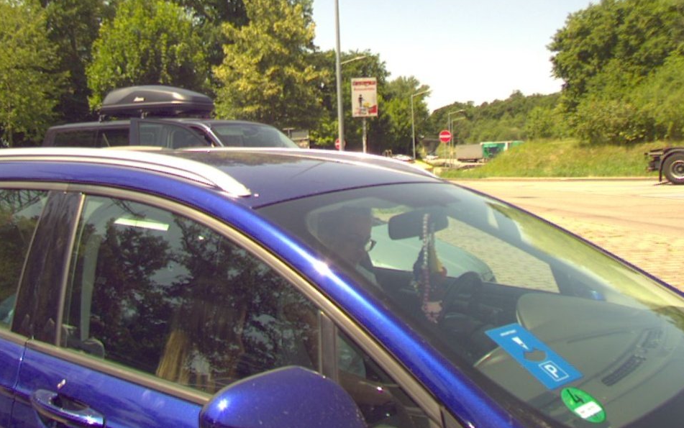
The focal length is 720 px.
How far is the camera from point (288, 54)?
79.0 feet

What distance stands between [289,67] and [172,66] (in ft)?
38.1

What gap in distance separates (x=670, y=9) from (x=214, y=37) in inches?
1449

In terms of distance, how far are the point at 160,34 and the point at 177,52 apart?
172 centimetres

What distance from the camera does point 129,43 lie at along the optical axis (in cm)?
3296

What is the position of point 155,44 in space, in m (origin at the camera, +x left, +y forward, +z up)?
(9.07, 33.50, 8.01)

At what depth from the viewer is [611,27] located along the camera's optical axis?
1904 inches

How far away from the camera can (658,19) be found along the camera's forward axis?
2002 inches

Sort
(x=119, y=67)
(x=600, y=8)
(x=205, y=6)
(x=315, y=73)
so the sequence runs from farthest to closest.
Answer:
(x=205, y=6) → (x=600, y=8) → (x=119, y=67) → (x=315, y=73)

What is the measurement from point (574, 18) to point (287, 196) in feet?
181

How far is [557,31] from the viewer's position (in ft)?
169

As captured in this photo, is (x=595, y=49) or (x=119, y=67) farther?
(x=595, y=49)

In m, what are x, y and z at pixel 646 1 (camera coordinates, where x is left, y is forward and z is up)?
(-20.42, 51.61, 14.16)

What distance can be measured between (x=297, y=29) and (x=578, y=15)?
34.4 m

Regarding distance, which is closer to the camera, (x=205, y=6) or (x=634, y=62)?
(x=634, y=62)

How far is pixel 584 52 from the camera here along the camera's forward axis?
160 ft

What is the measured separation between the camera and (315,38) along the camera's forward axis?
2389 cm

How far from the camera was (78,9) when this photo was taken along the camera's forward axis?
48396mm

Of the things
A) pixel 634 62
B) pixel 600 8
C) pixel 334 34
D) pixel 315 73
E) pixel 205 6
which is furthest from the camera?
pixel 205 6

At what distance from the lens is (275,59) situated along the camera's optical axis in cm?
2367

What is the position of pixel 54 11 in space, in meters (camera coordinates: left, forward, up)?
(17.30, 40.40, 11.84)

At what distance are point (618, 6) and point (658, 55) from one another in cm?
671
